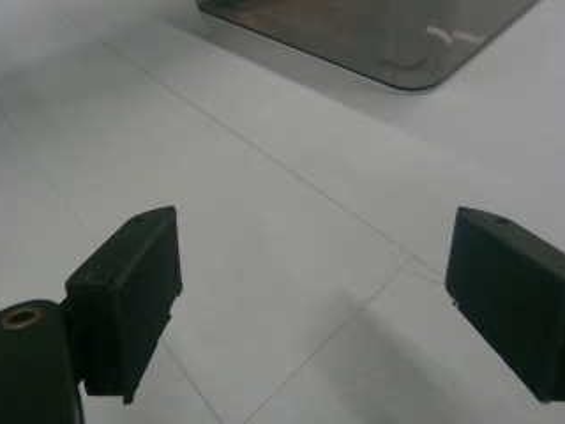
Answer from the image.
Q1. Which one's further back, the spot at pixel [182, 78] or the spot at pixel [352, 271]? Use a full sentence.
A1. Looking at the spot at pixel [182, 78] and the spot at pixel [352, 271], the one further back is the spot at pixel [182, 78].

Q2. Find the depth of the spot at pixel [304, 267]. Use cm. Use a full sentence.
A2. Seen from the camera, the spot at pixel [304, 267] lies at a depth of 15.6 cm.

Q3. Report the depth value at the spot at pixel [99, 389]. Use cm. Use a full sentence.
A3. The image puts the spot at pixel [99, 389] at a depth of 6.9 cm.

Q4. the depth at the spot at pixel [106, 405] (cm)? Use a full sentence.
A4. From where the picture was taken, the spot at pixel [106, 405] is about 13.3 cm away.

Q5. Tell me whether the spot at pixel [34, 212] is closer to the camera than the spot at pixel [354, 274]. Reply YES or NO.
A5. NO

